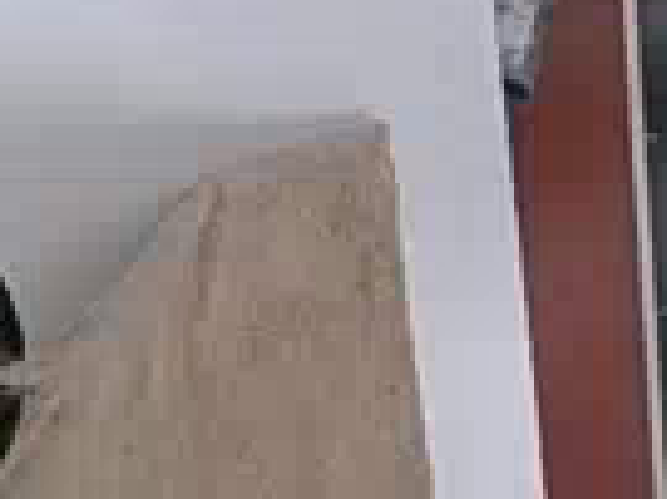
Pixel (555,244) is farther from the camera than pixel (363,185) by 213 centimetres.
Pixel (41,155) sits 35 centimetres from the camera.
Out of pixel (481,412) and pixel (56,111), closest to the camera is pixel (56,111).
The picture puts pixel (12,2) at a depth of 34 centimetres.
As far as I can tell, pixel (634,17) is 306 centimetres from the camera.
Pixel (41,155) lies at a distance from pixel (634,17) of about 293 centimetres.
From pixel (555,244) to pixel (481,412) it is 209 centimetres.
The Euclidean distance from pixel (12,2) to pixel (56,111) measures 3 centimetres.
